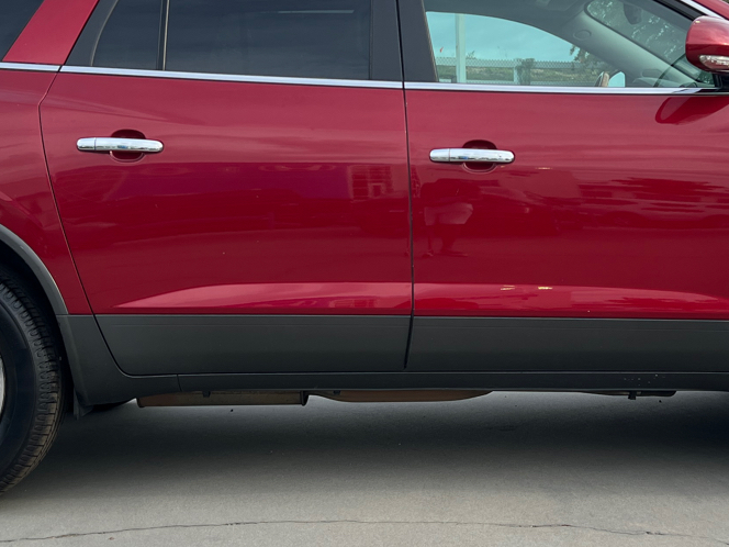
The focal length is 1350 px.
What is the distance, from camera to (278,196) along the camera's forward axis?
13.1 feet

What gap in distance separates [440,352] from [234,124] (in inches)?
36.3

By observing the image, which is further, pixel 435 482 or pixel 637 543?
pixel 435 482

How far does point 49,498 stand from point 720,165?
7.73ft

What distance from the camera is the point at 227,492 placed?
4.39 m

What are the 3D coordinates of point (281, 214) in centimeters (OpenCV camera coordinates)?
(-24, -17, 400)

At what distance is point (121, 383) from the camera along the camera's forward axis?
4124 millimetres

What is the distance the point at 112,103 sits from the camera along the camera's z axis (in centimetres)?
405

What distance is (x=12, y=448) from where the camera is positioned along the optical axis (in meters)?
4.09

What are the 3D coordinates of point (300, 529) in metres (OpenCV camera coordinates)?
(-0.18, 0.74, 3.92)

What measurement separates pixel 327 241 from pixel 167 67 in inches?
28.7

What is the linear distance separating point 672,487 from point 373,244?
1.26m

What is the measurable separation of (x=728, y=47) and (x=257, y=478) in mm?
2071

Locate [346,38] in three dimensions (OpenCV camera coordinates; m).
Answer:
(-0.06, -0.72, 4.14)

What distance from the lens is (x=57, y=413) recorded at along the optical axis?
4.13 m

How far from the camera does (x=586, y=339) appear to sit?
13.3ft

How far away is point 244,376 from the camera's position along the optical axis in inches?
162

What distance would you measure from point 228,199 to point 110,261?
0.40 metres

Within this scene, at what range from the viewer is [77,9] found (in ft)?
13.7
